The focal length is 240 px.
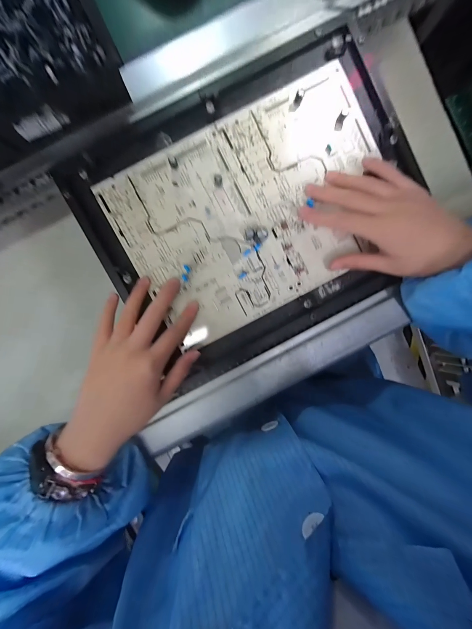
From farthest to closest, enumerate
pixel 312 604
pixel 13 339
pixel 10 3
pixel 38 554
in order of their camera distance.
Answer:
pixel 13 339
pixel 10 3
pixel 38 554
pixel 312 604

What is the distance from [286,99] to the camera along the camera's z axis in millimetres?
246

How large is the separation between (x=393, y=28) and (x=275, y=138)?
28.9cm

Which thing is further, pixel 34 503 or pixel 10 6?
pixel 10 6

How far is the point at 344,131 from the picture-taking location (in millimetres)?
252

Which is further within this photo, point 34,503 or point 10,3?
point 10,3

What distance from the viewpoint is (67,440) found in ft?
0.645

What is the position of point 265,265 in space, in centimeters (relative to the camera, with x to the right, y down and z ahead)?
(3.2, -5.3, 25.7)

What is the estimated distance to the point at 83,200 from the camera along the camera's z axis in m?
0.241

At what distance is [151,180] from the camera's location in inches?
9.76

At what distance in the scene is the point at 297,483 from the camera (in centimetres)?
20.2

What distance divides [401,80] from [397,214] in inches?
11.42

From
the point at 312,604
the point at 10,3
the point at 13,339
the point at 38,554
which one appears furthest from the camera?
the point at 13,339

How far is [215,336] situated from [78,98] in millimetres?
257

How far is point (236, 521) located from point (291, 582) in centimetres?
7.4

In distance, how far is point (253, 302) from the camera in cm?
25.9

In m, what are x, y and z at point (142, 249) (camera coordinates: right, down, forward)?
(-0.099, -0.068, 0.252)

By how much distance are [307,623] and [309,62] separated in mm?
434

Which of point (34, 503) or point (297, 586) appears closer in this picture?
point (297, 586)

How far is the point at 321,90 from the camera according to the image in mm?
247

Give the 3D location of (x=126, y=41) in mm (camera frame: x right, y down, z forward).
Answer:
(-104, -260, 226)

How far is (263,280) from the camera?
25.8 centimetres

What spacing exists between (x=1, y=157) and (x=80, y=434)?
260mm
